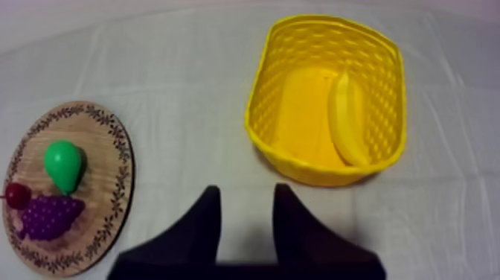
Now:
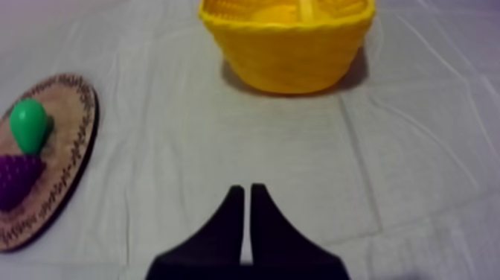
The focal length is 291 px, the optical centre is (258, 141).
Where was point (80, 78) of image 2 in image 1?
[111, 117]
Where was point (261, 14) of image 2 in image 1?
[297, 75]
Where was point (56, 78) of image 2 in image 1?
[84, 107]
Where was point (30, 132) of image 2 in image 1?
[67, 175]
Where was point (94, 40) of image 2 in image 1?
[122, 60]
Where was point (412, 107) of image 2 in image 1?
[410, 208]
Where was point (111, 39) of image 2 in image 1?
[140, 65]
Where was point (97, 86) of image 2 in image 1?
[128, 126]
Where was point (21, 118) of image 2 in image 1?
[56, 160]
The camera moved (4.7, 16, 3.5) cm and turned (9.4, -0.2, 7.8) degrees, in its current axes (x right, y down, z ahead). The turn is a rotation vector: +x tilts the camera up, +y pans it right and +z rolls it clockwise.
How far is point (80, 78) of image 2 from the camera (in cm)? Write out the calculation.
Match in image 1: (111, 117)
Lens distortion: too large to triangulate
Depth: about 38.9 cm
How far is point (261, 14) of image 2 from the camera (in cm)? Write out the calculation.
Match in image 1: (297, 75)
Lens distortion: too large to triangulate
Depth: about 41.9 cm
